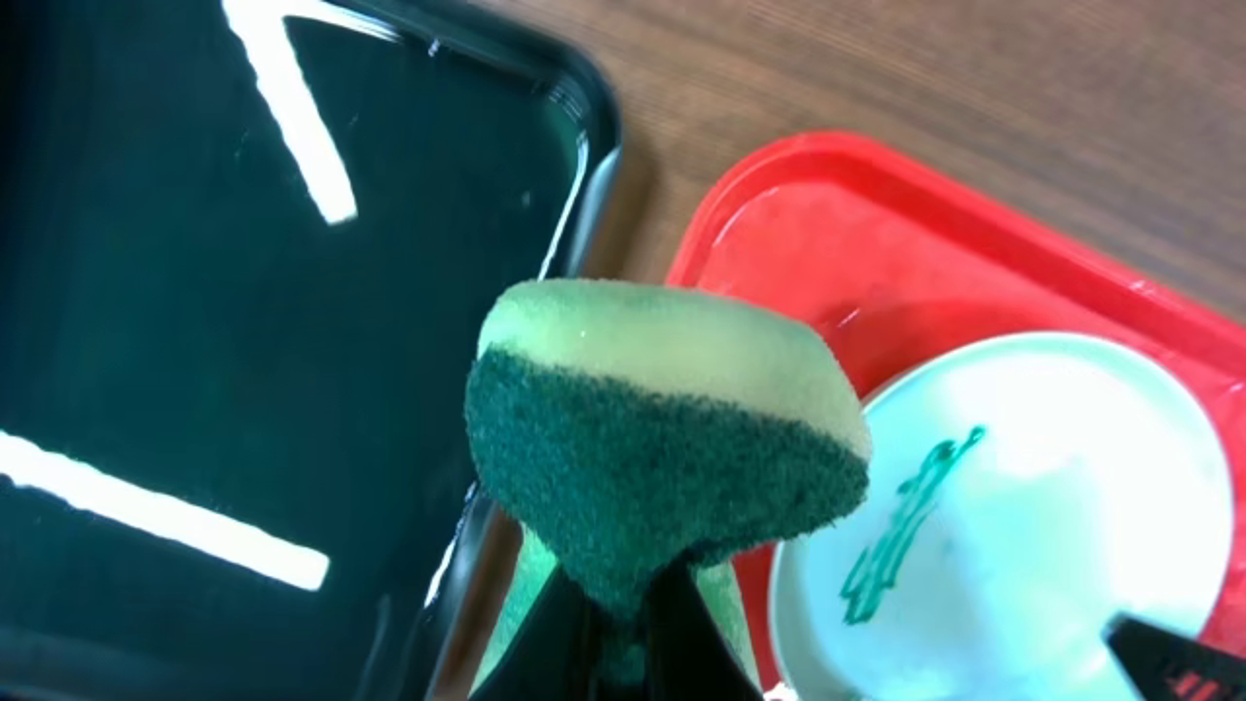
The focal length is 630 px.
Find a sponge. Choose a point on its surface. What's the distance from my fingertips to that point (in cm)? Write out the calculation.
Where the fingertips would meet: at (618, 576), depth: about 9.5 cm
Sponge: at (668, 435), depth: about 7.4 cm
Ahead = object depth - fingertip depth = 7.4 - 9.5 = -2.1 cm
Right of the fingertips: about 0.6 cm
Down from the fingertips: about -2.4 cm
Straight-line distance = sqrt(ahead^2 + right^2 + down^2) = sqrt((-2.1)^2 + 0.6^2 + (-2.4)^2) = 3.2 cm
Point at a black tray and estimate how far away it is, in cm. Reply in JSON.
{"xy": [240, 322], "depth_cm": 20.6}
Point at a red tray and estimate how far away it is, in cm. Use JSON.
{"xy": [842, 236], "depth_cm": 22.4}
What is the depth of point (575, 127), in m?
0.206
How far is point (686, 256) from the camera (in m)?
0.205
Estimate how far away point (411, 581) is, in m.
0.230
